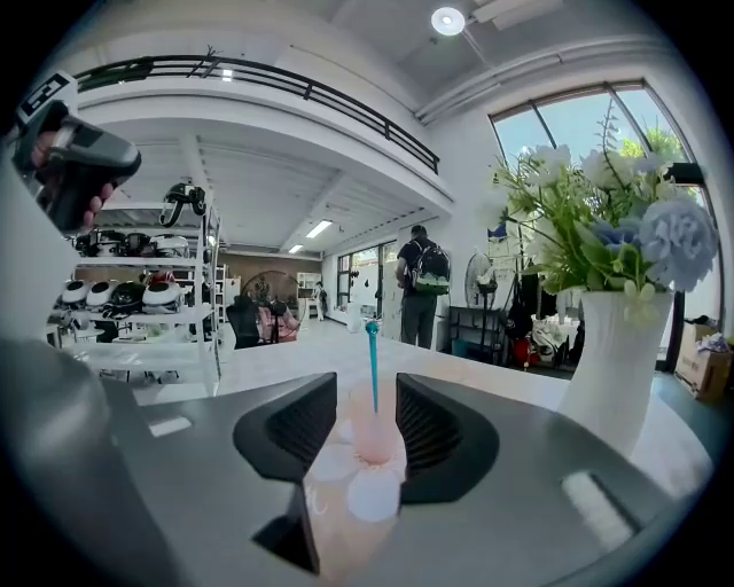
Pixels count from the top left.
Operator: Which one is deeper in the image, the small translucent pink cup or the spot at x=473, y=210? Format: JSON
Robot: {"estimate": "spot at x=473, y=210"}
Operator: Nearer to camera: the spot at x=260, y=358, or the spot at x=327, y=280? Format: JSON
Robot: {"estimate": "spot at x=260, y=358"}
